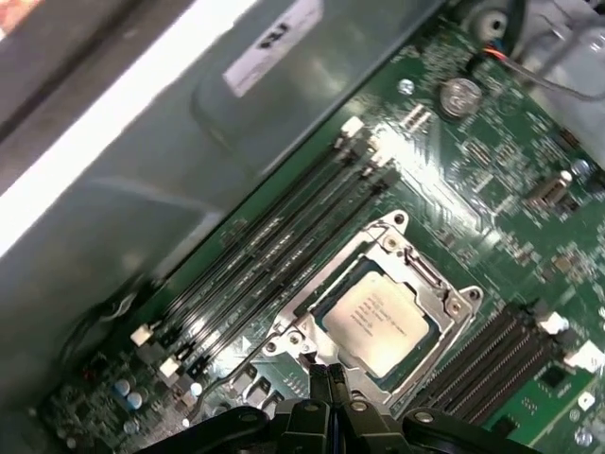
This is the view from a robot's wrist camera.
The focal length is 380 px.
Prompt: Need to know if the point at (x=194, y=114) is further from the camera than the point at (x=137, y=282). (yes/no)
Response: No

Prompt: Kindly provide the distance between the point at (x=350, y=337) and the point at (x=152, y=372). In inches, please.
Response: 4.1 in

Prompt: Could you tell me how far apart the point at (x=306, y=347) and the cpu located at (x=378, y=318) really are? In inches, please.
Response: 1.5 in

